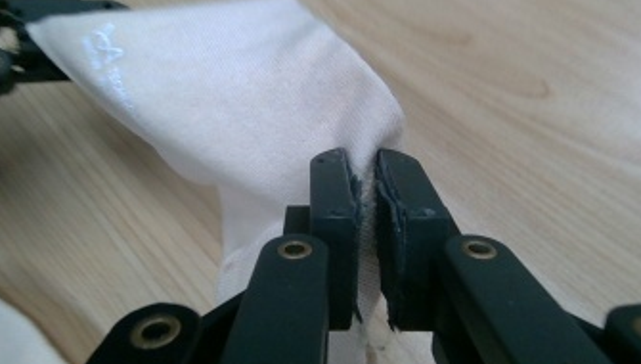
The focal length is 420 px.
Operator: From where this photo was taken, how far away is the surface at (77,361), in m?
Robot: 0.150
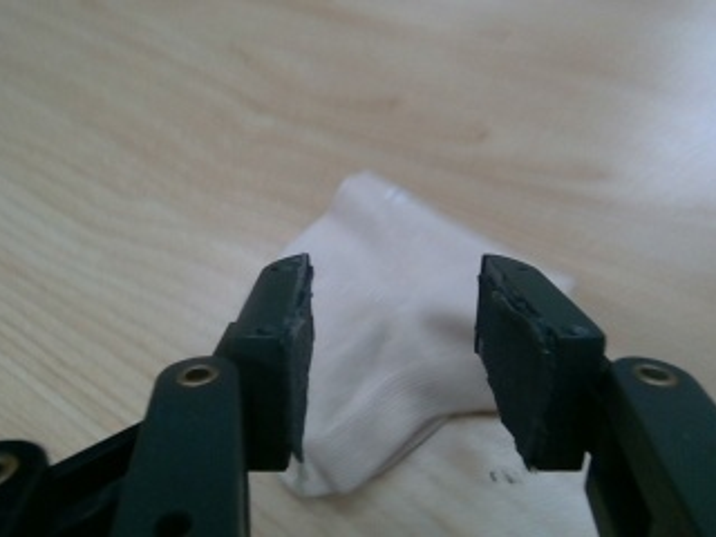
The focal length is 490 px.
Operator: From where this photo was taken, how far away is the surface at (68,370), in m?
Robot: 0.165
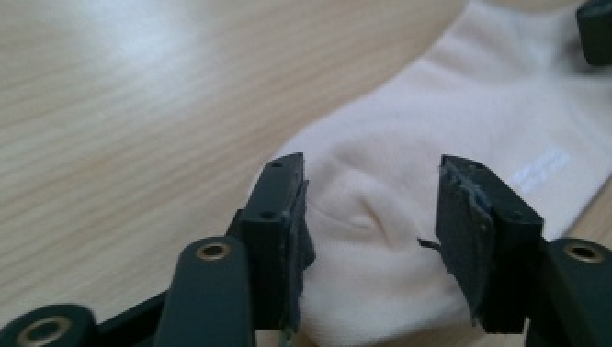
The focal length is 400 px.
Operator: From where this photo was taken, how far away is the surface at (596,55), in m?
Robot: 0.154
